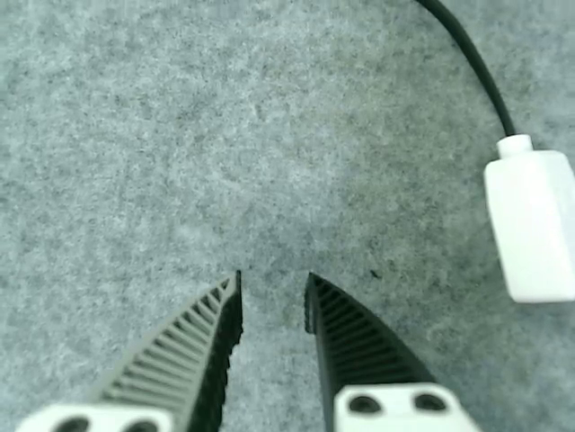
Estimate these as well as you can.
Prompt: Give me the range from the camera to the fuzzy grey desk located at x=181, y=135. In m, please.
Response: roughly 0.156m

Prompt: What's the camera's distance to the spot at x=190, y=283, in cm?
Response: roughly 15.2cm

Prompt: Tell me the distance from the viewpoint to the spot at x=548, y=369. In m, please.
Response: roughly 0.151m

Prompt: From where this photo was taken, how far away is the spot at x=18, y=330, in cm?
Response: roughly 14.9cm

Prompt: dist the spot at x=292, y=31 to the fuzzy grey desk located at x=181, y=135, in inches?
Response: roughly 2.3in

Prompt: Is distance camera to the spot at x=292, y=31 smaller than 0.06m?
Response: no

